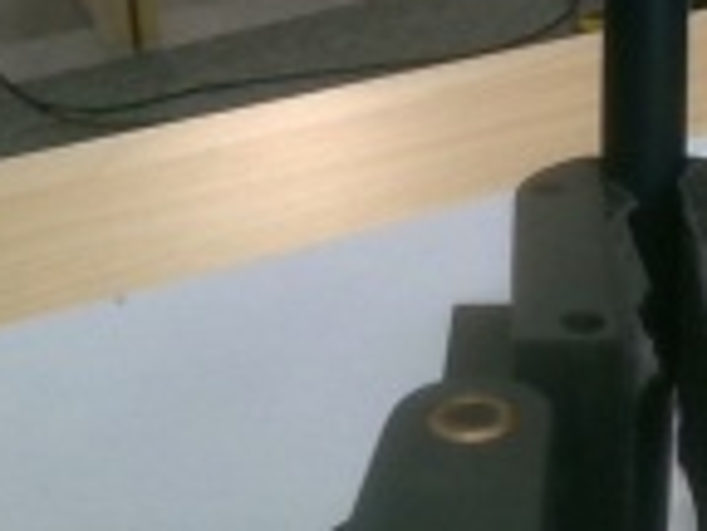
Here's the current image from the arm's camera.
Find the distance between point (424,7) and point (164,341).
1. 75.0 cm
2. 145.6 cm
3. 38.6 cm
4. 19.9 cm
2.
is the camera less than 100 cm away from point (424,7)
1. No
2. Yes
1.
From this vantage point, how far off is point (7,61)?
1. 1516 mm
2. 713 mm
1.
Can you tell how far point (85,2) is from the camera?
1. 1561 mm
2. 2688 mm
1.
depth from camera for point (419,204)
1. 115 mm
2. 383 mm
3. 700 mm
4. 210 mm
2.
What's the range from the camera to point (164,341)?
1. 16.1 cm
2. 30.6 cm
2.
